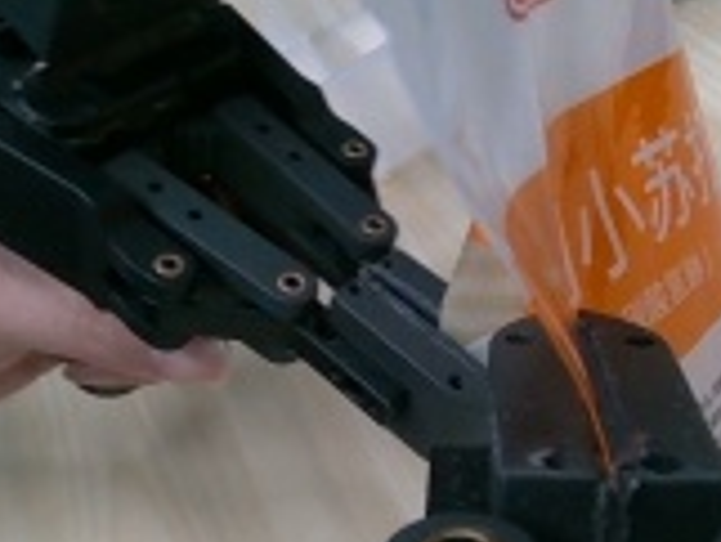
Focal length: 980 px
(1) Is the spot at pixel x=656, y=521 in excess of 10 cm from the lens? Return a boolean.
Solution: False
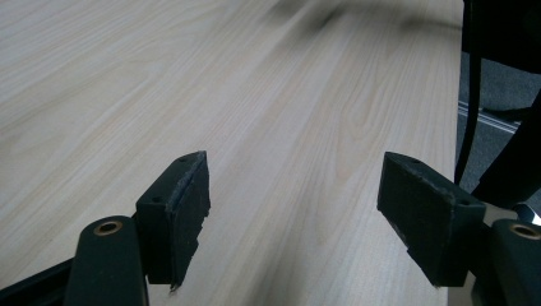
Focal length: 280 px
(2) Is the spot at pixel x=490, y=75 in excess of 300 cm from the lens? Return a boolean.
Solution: False
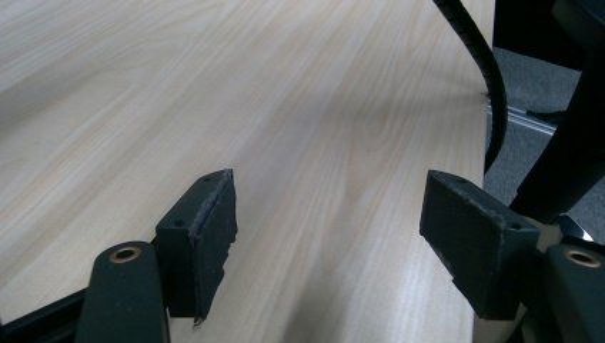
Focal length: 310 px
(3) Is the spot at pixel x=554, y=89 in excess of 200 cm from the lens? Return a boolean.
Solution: False
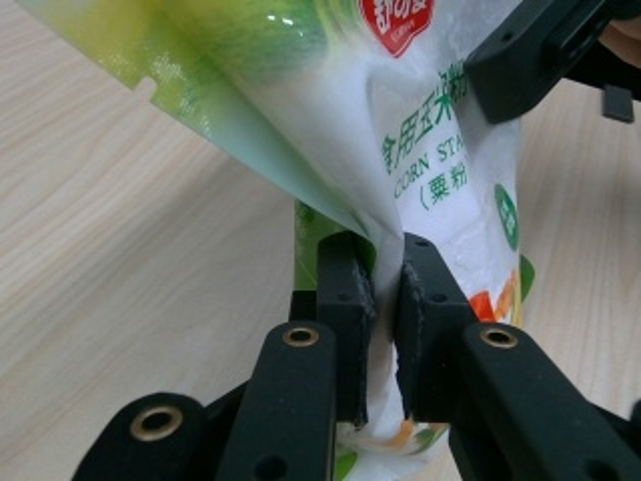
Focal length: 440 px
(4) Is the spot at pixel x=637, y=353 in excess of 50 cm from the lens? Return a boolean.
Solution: False
